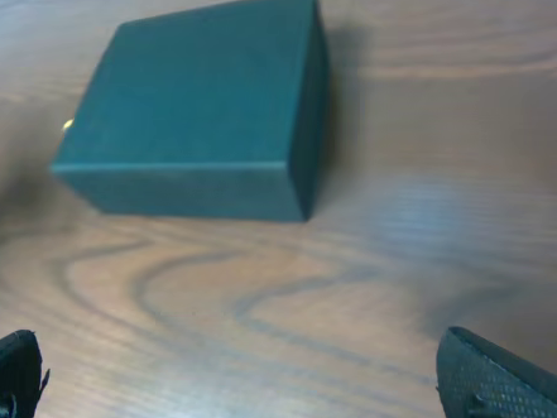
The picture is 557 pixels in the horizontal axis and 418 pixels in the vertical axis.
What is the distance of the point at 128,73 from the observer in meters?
0.352

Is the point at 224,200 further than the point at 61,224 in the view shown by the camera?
No

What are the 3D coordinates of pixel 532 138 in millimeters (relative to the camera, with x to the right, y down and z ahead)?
(185, -52, 322)

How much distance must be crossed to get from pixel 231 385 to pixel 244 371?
0.013 m

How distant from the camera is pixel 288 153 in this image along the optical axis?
26.9cm

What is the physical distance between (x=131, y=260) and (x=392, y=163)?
23.8 centimetres

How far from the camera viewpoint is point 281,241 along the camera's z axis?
33.1 cm

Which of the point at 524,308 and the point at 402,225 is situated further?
the point at 402,225

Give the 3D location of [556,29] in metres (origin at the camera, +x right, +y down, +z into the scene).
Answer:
(0.227, -0.148, 0.364)

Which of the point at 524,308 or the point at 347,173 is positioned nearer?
the point at 524,308

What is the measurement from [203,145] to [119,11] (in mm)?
410

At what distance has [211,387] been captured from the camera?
11.36 inches

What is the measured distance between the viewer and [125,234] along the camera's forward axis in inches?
14.71

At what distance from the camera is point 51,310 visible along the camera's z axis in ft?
1.160

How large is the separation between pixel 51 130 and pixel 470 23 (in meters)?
0.469

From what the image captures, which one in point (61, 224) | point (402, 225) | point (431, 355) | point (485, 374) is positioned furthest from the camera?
point (61, 224)

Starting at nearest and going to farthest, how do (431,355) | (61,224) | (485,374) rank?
(485,374) → (431,355) → (61,224)

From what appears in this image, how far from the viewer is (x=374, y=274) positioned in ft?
0.985

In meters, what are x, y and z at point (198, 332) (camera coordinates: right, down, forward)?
(-0.062, 0.095, 0.310)

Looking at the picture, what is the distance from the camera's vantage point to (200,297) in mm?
324

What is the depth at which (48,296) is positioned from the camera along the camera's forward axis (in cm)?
36.2

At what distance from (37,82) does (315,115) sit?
1.408 ft

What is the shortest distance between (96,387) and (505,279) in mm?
306
